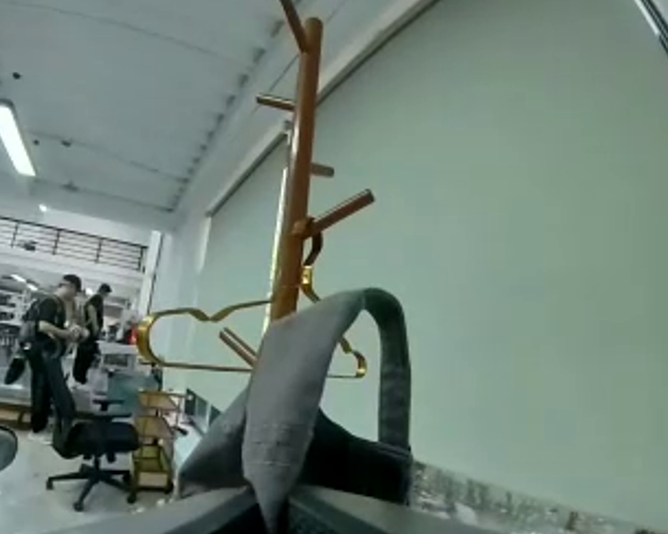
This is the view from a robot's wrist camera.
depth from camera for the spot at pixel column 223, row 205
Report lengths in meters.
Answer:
About 3.241 m.
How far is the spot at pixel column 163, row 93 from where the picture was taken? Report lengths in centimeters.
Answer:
Approximately 232.4 cm.
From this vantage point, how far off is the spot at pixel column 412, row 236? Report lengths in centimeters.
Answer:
About 107.2 cm.
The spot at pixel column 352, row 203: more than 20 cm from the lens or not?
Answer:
Yes
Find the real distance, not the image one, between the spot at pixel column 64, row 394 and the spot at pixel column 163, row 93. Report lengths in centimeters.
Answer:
The distance is about 239.0 cm.
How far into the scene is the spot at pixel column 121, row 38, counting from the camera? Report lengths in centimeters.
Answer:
Somewhere near 177.6 cm.
